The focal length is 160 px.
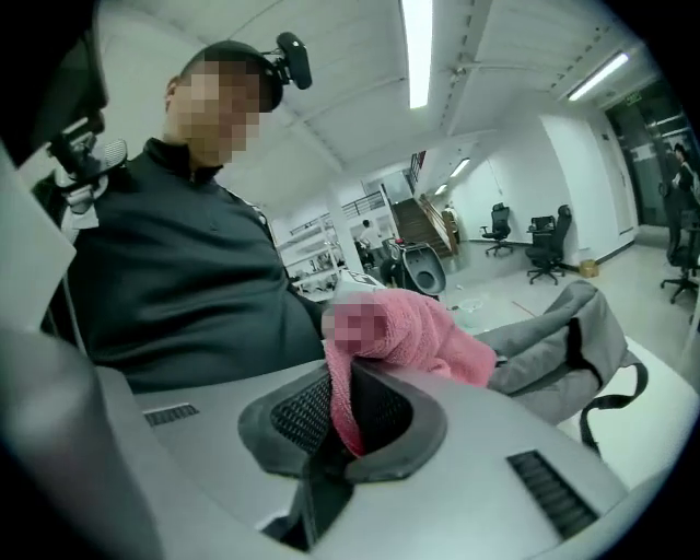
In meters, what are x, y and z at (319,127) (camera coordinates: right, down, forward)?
(-0.351, -2.029, 1.764)

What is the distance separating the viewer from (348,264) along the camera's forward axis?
325.8cm

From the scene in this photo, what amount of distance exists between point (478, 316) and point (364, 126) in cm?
303.2

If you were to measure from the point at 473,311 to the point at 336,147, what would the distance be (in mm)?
3100

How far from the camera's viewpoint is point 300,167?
2542 millimetres

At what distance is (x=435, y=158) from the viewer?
3328 mm

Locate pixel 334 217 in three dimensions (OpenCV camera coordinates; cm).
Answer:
(-24.2, -123.7, 324.4)

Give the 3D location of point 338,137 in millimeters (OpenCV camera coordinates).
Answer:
(-114, -2152, 2085)

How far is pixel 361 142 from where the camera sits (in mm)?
2369

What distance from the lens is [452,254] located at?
448.5 cm

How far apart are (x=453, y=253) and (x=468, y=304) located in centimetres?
330.3

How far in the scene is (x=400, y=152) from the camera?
8.426ft

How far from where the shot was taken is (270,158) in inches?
79.58

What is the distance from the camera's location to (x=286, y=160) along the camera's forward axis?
2.21 meters

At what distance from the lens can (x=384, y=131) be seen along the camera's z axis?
7.122 feet
